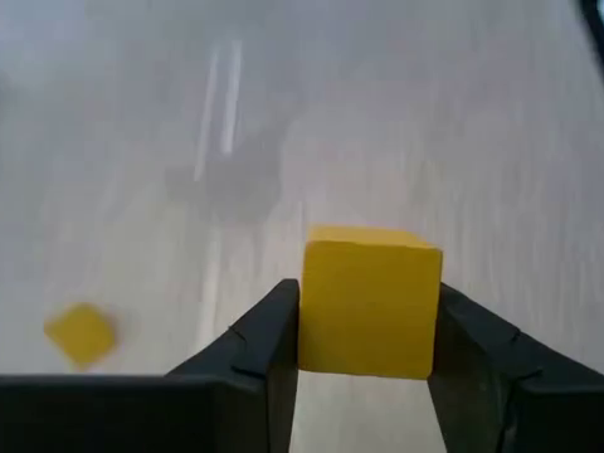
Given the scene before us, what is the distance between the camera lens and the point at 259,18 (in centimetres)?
43.2

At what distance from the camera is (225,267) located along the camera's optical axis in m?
0.305

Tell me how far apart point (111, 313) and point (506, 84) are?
387 mm

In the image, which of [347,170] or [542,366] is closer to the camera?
[542,366]

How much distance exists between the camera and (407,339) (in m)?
0.085

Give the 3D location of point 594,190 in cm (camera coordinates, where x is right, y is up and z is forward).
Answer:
(23.3, 2.9, 31.7)

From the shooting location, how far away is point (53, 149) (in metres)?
0.365

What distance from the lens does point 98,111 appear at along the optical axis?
1.258 ft

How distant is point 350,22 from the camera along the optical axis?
0.421 m

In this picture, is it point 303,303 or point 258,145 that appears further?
point 258,145

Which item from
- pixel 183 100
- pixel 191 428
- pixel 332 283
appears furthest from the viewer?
pixel 183 100

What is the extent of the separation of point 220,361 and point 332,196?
10.60 inches

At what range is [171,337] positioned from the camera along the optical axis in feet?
0.929

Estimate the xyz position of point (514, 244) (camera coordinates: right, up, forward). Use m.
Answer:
(0.158, -0.014, 0.300)

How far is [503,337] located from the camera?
7.0 centimetres

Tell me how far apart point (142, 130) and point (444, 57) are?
293 mm

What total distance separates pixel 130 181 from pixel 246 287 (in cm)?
14.1

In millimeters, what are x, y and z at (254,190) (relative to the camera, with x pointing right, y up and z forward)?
(-38, 29, 333)

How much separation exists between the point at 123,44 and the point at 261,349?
1.474 feet

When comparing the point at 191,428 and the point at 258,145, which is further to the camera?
the point at 258,145

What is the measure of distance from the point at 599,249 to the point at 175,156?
0.344 meters

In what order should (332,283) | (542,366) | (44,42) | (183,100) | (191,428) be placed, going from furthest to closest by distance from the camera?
(44,42) → (183,100) → (332,283) → (542,366) → (191,428)

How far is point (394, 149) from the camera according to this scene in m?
0.345
